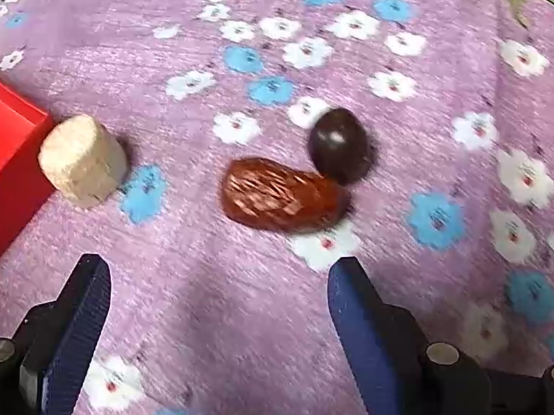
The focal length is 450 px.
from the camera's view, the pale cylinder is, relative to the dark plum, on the left.
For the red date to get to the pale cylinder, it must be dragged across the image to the left.
